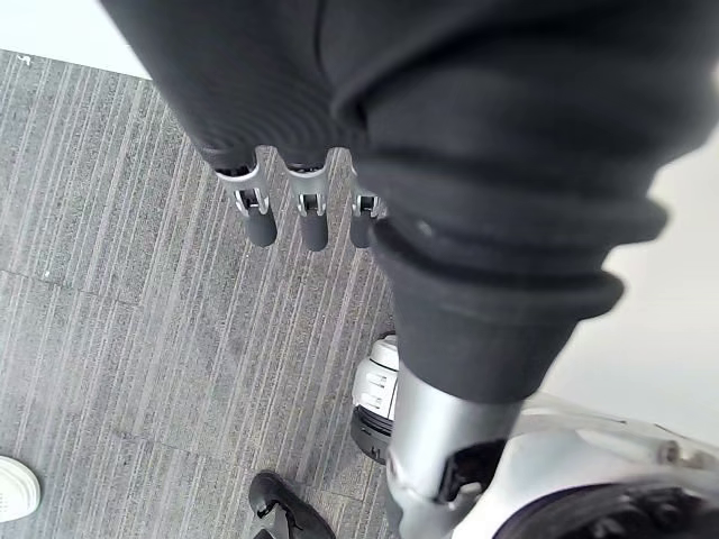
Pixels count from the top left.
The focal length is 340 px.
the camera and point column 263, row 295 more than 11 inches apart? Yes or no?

yes

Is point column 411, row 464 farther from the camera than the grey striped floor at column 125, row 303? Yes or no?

no

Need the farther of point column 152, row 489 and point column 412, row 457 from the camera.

Point column 152, row 489.

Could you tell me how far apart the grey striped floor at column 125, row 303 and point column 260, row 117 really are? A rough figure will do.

Roughly 27 inches in a straight line.

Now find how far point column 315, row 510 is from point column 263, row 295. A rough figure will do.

My estimate is 16 inches.

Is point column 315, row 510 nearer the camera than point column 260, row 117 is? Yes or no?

no

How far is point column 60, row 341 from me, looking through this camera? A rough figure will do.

Maybe 24 inches.

